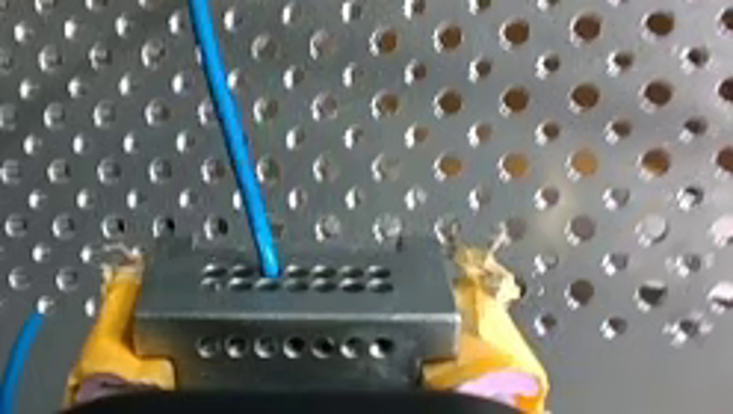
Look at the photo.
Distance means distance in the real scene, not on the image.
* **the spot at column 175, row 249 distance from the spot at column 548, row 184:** 6.7 in.
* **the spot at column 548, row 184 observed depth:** 11.0 in.
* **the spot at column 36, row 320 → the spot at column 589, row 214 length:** 7.8 in.
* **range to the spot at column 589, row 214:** 10.9 in.
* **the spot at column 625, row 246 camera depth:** 10.8 in.
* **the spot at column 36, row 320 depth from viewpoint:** 12.6 in.
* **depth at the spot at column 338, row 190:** 11.5 in.
